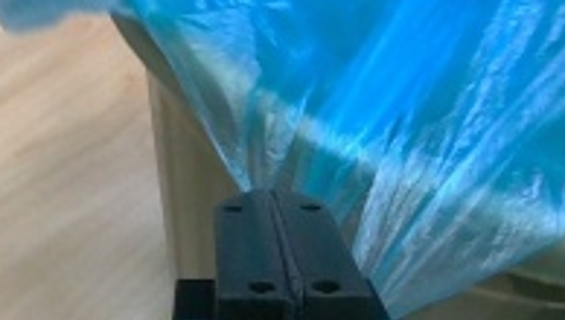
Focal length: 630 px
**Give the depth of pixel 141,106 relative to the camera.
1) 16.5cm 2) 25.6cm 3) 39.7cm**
3) 39.7cm

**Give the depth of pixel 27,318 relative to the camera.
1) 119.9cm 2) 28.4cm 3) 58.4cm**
2) 28.4cm

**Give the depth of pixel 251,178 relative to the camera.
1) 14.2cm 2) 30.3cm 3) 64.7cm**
1) 14.2cm

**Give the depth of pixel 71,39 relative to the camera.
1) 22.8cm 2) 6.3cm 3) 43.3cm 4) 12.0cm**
3) 43.3cm

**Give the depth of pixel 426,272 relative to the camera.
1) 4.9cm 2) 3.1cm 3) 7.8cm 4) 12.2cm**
4) 12.2cm

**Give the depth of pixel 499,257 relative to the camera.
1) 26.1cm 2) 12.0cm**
2) 12.0cm

